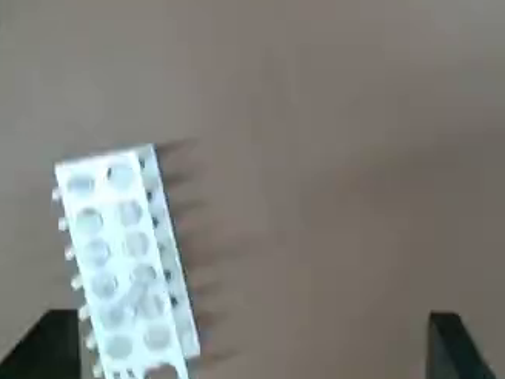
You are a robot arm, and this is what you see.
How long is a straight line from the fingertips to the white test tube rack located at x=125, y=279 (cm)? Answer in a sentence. The gap from the gripper tips to the white test tube rack located at x=125, y=279 is around 38.6 cm.
